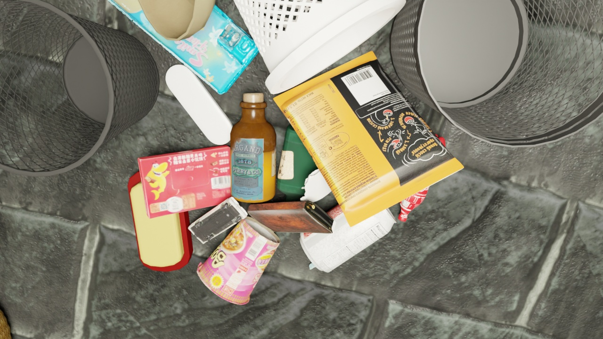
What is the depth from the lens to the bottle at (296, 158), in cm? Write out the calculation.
Edge pixels: (299, 137), (287, 200)
Physical span across the view ≈ 9.6 cm
Span in pixels = √((299 - 287)² + (200 - 137)²) = 64 px
Focal length ≈ 430 px
Depth = focal length · physical span / span in pixels = 430 · 9.6 / 64 = 64.5 cm
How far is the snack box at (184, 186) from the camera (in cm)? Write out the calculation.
Edge pixels: (142, 188), (231, 174)
Physical span across the view ≈ 13.3 cm
Span in pixels = √((231 - 142)² + (188 - 174)²) = 90 px
Depth = focal length · physical span / span in pixels = 430 · 13.3 / 90 = 63.5 cm
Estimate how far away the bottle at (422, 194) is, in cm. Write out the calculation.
Edge pixels: (444, 138), (401, 221)
Physical span across the view ≈ 14.3 cm
Span in pixels = √((444 - 401)² + (221 - 138)²) = 93 px
Depth = focal length · physical span / span in pixels = 430 · 14.3 / 93 = 66.1 cm
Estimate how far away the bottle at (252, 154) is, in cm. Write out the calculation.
Edge pixels: (251, 92), (254, 203)
Physical span across the view ≈ 16.2 cm
Span in pixels = √((254 - 251)² + (203 - 92)²) = 111 px
Depth = focal length · physical span / span in pixels = 430 · 16.2 / 111 = 62.8 cm
